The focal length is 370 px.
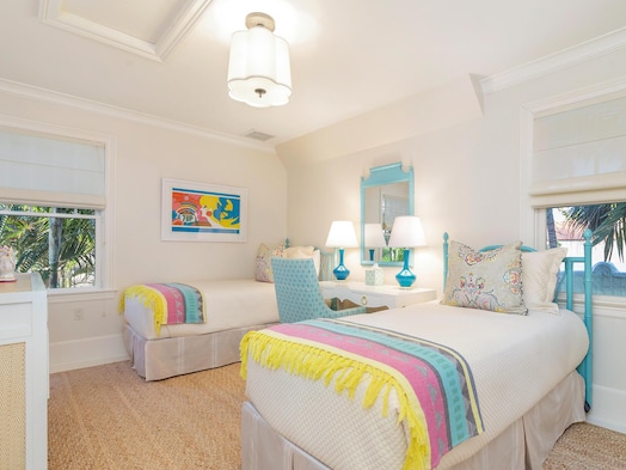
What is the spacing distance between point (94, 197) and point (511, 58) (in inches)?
143

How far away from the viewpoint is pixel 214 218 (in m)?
4.35

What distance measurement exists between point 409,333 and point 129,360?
309cm

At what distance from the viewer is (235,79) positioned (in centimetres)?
204

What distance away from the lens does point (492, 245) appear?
2681 millimetres

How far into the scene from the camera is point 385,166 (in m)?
3.64

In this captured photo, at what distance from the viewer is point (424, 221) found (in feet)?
10.8

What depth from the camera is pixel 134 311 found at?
11.1 ft

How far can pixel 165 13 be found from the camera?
7.38 feet

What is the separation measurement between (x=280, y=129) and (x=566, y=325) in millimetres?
3277

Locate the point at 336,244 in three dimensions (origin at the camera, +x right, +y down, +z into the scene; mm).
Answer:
(244, 98, 3755)

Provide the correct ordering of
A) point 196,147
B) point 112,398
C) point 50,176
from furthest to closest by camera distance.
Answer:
1. point 196,147
2. point 50,176
3. point 112,398

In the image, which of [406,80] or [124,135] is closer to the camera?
[406,80]

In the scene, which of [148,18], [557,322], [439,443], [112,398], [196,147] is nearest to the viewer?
[439,443]

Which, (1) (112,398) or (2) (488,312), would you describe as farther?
(1) (112,398)

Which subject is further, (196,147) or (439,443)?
(196,147)

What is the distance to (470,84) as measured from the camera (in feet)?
8.93

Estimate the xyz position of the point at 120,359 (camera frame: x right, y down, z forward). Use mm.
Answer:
(-1842, 1197, 3695)

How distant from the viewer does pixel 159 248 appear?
13.1 feet

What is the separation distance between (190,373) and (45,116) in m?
2.54

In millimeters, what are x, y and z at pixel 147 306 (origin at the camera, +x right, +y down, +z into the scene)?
(-1353, 593, 3161)

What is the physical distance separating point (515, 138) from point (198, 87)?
2.52 meters

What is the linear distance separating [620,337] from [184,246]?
12.7 feet
